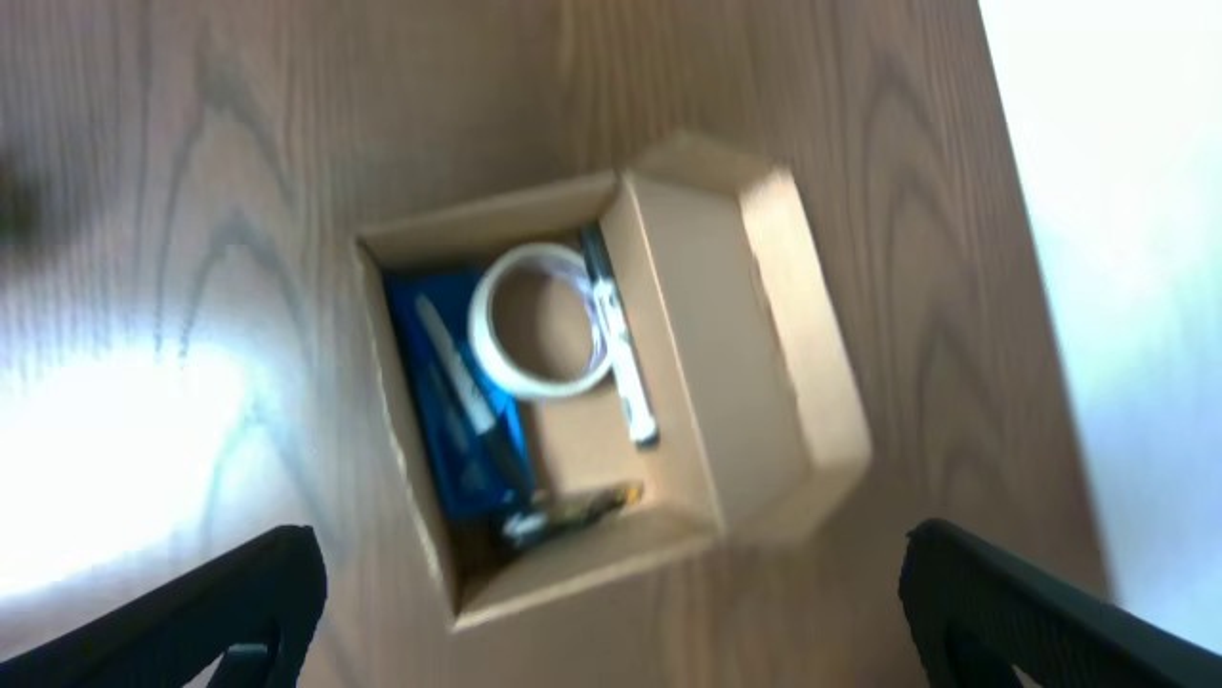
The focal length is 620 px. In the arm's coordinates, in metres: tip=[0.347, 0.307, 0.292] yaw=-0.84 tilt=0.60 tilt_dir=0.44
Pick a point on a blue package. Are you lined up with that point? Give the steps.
Blue package: at (478, 495)
Going straight down, the gripper lands at: (516, 468)
Gap right in the image ≈ -0.021 m
Gap up in the image ≈ -0.016 m
Image right, in the arm's axes = (cos(yaw), sin(yaw)) = (cos(-0.84), sin(-0.84)) = (0.667, -0.745)
Image up, in the arm's axes = (-sin(yaw), cos(yaw)) = (0.745, 0.667)
Move = gap right × image right + gap up × image up = -0.021 × (0.667, -0.745) + (-0.016) × (0.745, 0.667) = (-0.026, 0.005) m
New position = tip + move = (0.347, 0.307) + (-0.026, 0.005) = (0.321, 0.312) m
Length of the move = √((-0.026)² + 0.005²) = 0.026 m
Lined up (within 0.02 m)? 0.026 ≥ 0.02, so no
